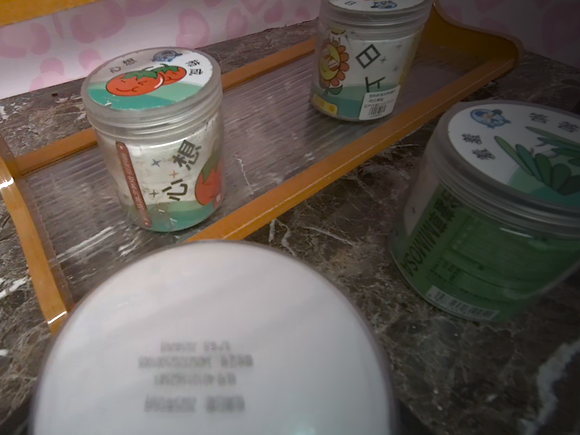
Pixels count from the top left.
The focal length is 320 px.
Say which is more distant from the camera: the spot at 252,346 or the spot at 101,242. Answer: The spot at 101,242.
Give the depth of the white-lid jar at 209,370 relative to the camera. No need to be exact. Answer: Approximately 7 cm.
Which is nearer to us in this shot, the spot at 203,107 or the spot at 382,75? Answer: The spot at 203,107.
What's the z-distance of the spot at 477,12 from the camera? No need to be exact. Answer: Approximately 60 cm.
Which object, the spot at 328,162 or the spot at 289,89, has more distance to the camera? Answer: The spot at 289,89.
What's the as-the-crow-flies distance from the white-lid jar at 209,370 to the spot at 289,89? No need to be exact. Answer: Approximately 34 cm.
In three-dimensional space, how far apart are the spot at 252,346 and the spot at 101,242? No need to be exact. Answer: Approximately 19 cm.
